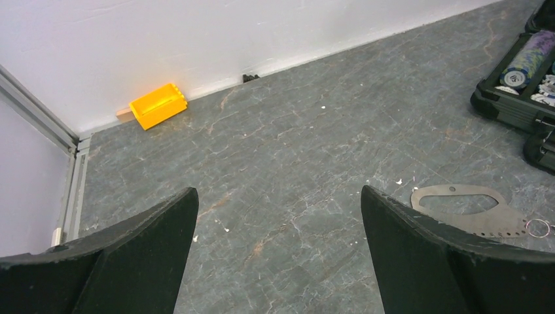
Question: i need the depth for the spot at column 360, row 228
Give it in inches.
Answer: 15.3 in

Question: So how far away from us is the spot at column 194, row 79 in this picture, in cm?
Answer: 61.4 cm

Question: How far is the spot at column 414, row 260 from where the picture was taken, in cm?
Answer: 9.1 cm

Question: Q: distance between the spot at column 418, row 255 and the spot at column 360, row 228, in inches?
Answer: 12.4 in

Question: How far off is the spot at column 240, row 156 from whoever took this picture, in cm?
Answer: 49.6 cm

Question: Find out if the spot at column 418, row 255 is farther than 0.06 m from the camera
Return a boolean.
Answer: true

